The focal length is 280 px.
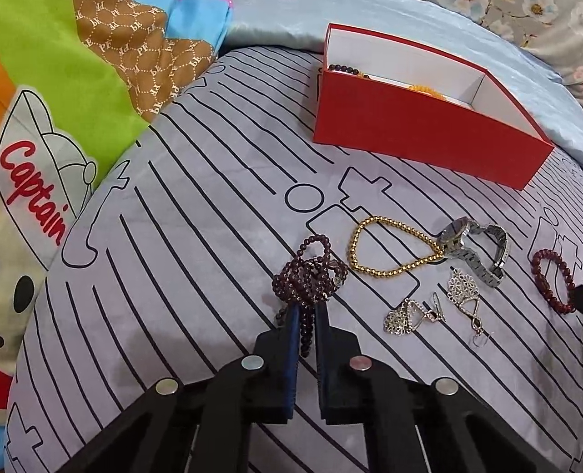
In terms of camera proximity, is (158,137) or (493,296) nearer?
(493,296)

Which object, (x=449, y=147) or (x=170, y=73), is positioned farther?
(x=170, y=73)

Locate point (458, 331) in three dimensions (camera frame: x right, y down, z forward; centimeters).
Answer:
(10.0, 5.8, 14.0)

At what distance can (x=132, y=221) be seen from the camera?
0.163 metres

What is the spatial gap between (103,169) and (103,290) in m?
0.110

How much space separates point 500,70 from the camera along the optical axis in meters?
0.398

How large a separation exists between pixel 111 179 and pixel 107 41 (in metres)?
0.187

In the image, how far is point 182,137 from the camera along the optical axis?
0.693ft

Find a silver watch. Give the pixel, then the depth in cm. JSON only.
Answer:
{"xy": [477, 246], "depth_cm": 17.5}

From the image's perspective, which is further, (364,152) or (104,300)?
(364,152)

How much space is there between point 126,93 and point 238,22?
8.18 inches

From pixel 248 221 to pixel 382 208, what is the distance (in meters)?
0.091

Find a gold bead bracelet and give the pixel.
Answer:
(390, 246)

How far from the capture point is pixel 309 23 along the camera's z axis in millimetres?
336

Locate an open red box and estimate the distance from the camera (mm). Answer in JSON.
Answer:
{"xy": [424, 123], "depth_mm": 185}

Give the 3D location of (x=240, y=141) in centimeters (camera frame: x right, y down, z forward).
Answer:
(-4.1, -7.6, 21.2)

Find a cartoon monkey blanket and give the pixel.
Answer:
(33, 145)

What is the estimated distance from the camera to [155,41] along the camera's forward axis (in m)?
0.271

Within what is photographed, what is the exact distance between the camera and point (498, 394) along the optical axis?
0.379 feet

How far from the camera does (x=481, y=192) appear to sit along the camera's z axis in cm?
20.5

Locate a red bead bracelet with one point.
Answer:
(554, 275)

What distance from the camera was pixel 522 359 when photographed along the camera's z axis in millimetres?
127

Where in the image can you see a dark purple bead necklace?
[312, 271]
